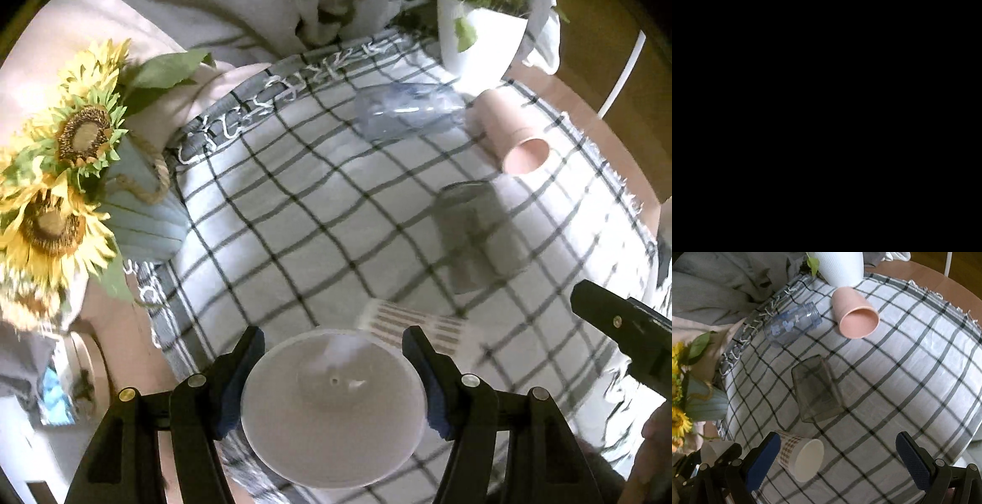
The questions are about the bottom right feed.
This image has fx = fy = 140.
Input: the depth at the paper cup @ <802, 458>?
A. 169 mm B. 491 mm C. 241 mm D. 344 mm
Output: A
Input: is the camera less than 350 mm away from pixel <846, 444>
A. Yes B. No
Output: A
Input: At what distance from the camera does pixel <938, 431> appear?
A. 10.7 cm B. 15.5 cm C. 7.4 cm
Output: B
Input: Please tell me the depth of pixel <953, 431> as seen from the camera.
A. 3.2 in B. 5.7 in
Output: B
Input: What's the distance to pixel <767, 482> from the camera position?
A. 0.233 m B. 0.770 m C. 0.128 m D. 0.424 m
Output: A
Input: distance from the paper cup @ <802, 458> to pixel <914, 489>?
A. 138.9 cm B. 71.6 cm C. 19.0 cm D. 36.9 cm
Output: C
